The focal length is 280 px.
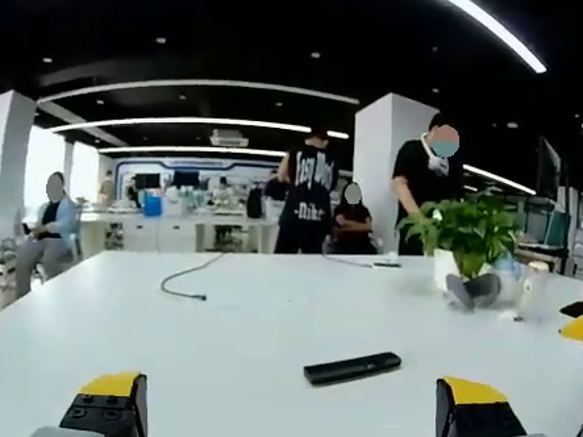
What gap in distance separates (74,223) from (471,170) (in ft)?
18.475

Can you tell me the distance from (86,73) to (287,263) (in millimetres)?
3411

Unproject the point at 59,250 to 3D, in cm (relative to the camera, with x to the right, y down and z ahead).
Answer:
(-183.6, 20.4, 162.8)

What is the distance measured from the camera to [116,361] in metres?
0.310

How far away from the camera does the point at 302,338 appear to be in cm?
45.4

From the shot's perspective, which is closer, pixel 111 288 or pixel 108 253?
pixel 111 288

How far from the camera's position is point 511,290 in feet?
1.989

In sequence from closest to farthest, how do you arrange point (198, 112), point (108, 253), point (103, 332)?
point (103, 332) < point (108, 253) < point (198, 112)

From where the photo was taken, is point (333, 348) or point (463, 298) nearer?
point (333, 348)

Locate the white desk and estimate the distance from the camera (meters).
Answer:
[255, 323], 0.512 meters

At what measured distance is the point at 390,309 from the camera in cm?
60.6

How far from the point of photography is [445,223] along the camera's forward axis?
729 millimetres

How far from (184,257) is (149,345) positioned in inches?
27.14

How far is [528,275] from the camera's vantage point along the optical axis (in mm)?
514

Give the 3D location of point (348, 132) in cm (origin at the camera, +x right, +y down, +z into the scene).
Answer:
(104.6, -162.3, 497.0)

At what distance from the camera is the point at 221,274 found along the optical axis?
2.729 feet

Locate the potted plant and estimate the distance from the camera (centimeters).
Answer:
(469,234), 65.5 centimeters

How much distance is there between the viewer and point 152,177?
4419 millimetres

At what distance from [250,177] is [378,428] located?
4905 mm
